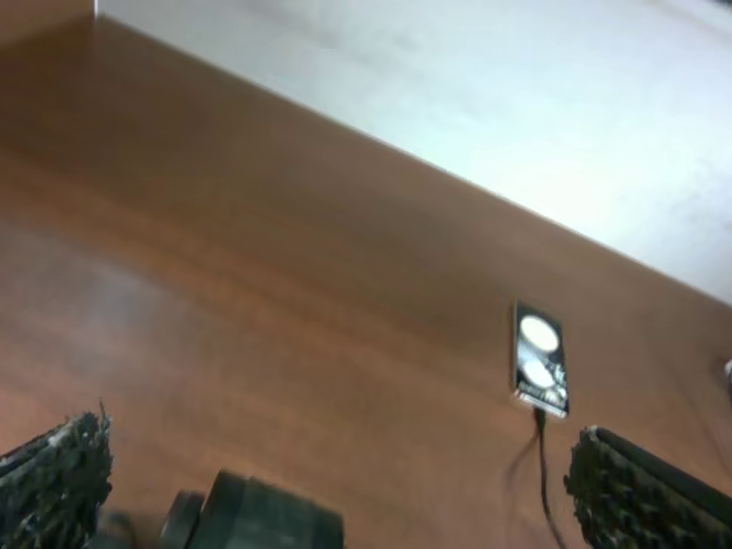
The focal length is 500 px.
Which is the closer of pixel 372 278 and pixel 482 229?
pixel 372 278

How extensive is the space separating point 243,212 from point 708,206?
782 mm

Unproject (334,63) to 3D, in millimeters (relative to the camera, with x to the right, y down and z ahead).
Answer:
(-53, -356, 831)

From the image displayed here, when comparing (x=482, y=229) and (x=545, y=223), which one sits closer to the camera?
(x=482, y=229)

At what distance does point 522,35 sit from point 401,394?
1.901 feet

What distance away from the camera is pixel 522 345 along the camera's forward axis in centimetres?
63.3

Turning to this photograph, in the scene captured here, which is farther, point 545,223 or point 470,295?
point 545,223

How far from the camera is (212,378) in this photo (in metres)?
0.442

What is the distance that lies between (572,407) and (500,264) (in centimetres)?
24.2

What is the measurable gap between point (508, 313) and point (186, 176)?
461 millimetres

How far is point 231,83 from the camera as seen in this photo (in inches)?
32.85

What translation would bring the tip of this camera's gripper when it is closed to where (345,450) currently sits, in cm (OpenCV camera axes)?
(-1.5, 12.4, 34.8)

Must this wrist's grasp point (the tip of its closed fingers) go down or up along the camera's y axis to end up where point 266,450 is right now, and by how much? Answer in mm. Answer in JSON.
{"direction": "down", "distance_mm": 115}

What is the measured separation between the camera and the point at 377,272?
2.077ft

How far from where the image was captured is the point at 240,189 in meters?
0.644

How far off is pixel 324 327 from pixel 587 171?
588mm

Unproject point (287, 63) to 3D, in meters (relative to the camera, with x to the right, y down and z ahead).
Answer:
(-0.136, -0.363, 0.845)

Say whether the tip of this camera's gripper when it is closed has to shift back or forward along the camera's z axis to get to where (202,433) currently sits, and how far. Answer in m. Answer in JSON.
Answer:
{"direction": "forward", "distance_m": 0.309}

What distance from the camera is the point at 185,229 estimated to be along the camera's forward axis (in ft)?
1.823

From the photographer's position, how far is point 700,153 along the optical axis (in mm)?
812

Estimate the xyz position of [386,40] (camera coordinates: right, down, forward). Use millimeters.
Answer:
(32, -376, 795)

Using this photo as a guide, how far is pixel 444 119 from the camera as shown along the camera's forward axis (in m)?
0.856

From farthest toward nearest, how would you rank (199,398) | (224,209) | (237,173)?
(237,173) → (224,209) → (199,398)

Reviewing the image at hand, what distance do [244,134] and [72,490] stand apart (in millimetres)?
715

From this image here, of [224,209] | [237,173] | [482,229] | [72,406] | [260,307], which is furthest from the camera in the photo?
[482,229]

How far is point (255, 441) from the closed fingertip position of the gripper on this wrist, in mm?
351

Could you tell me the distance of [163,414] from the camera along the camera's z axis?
1.321 feet
